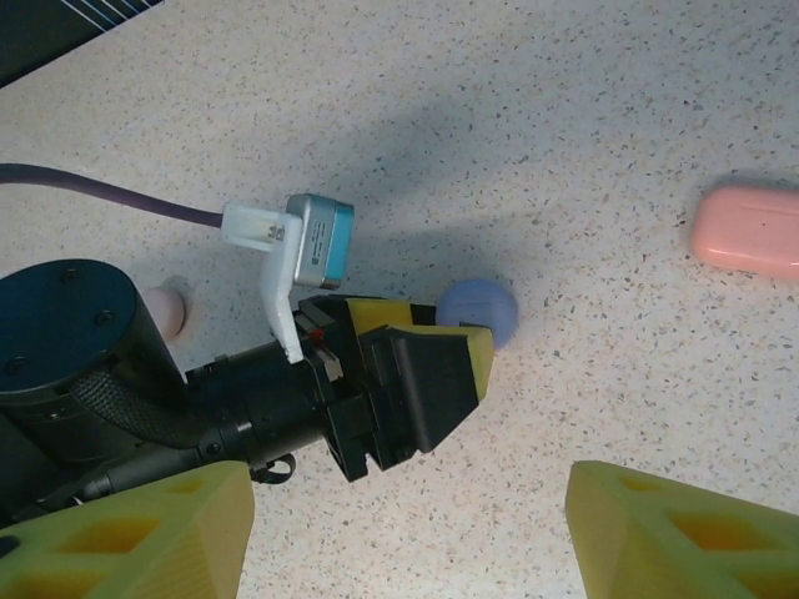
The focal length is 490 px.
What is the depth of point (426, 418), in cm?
22.1
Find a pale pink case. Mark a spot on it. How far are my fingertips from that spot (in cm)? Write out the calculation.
Where the fingertips would meet: at (408, 486), depth ≈ 9.3 cm
Pale pink case: at (744, 225), depth ≈ 24.4 cm
Forward = object depth − fingertip depth = 24.4 − 9.3 = 15.1 cm
Right of the fingertips ≈ 17.2 cm
Down from the fingertips ≈ -7.5 cm
Distance = √(forward² + right² + down²) = √(15.1² + 17.2² + (-7.5)²) = 24.1 cm
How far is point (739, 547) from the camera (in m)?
0.067
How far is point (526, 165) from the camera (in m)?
0.319
